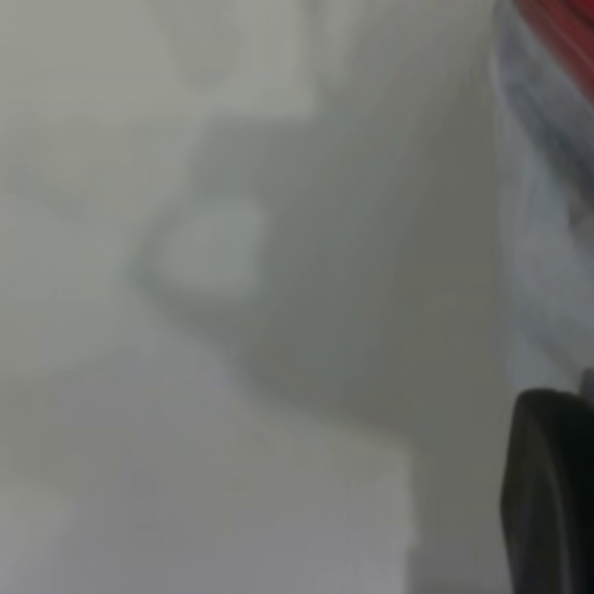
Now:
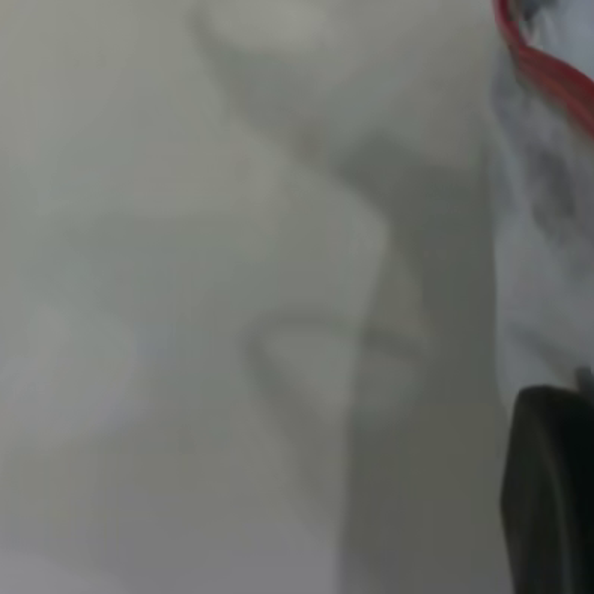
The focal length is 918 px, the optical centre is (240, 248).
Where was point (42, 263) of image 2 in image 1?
out of view
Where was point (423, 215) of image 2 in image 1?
[328, 292]
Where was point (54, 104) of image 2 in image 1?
out of view
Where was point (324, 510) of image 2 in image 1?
out of view
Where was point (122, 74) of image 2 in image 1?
out of view
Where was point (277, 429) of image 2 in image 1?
out of view
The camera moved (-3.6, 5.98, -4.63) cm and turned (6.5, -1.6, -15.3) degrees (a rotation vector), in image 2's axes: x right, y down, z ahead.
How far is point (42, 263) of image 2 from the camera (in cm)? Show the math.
Match in image 1: out of view, so can't triangulate
Estimated depth ~ 29.9 cm
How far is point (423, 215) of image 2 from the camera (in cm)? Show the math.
Match in image 1: (328, 292)
Lens distortion: small
With the camera's turn undone = (328, 292) rotated by (-6.5, 1.6, 15.3) degrees = (326, 422)
Shift in y = 422 - 215 = 207 px
Pixels from centre = 422 - 248 = 174 px
Depth = (focal length * move down - pixels from centre * move ahead) / shift = (918 * 5.98 - 174 * (-4.63)) / 207 = (5489.64 - (-805.62)) / 207 = 6295.26 / 207 = 30.4 cm
